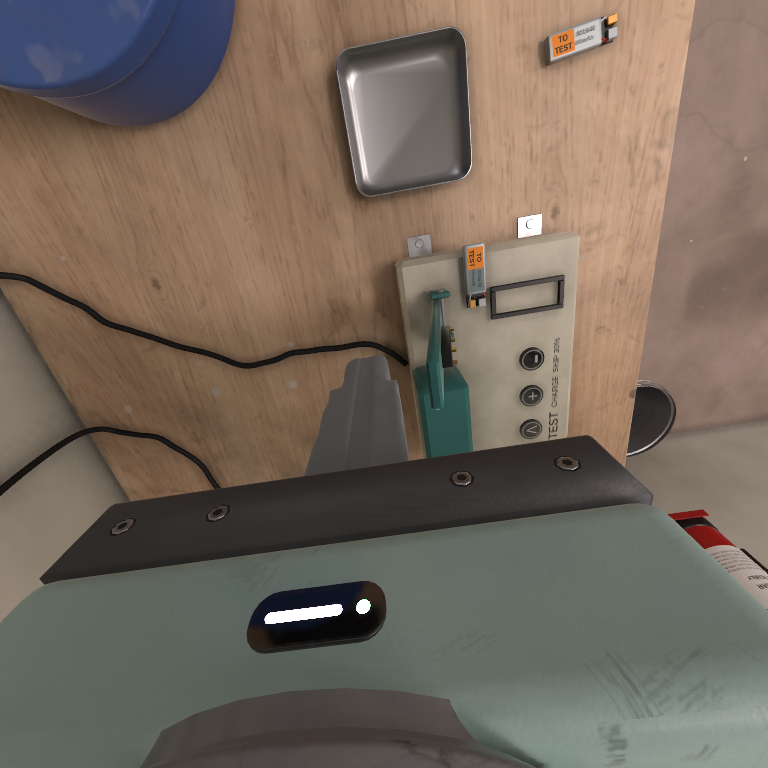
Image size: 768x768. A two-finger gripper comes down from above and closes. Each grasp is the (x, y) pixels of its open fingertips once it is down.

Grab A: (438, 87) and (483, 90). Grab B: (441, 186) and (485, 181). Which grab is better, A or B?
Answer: A

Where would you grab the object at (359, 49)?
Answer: [[443, 116], [479, 109]]

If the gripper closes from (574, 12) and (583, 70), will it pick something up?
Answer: Yes

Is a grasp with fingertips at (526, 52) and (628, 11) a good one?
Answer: Yes

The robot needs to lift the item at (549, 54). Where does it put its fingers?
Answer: [[576, 7], [579, 74]]

